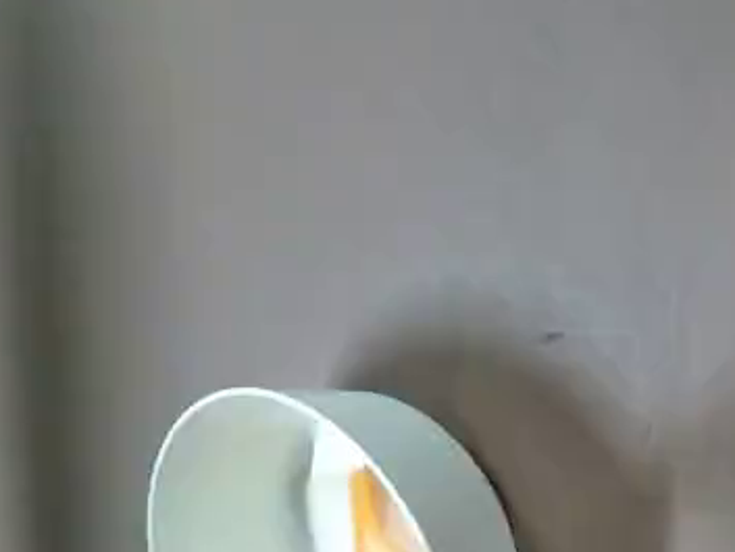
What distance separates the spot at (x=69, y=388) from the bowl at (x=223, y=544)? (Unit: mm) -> Close to 138mm.
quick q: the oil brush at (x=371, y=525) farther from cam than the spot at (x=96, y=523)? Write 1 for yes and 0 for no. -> 0
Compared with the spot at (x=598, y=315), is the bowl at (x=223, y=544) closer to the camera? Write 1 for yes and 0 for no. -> 0
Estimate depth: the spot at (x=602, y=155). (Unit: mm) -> The camera is 182mm from the spot at (x=602, y=155).
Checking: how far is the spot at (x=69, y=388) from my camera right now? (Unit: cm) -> About 36.1cm.
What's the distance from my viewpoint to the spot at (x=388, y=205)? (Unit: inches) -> It's 8.9in away.
